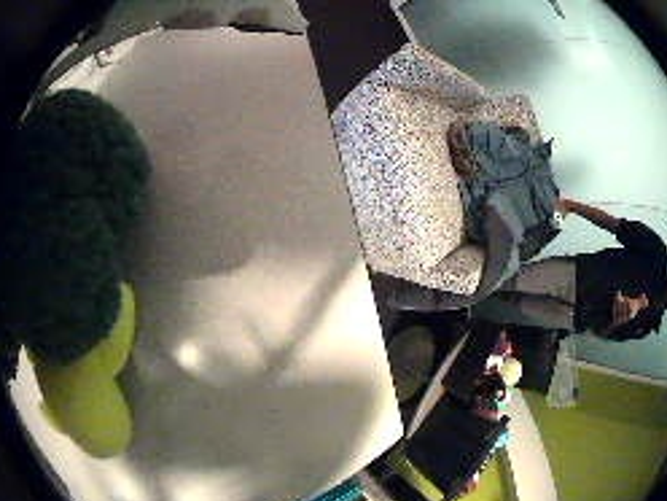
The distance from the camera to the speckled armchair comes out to 53.2 cm.
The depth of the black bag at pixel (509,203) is 67.3 cm.
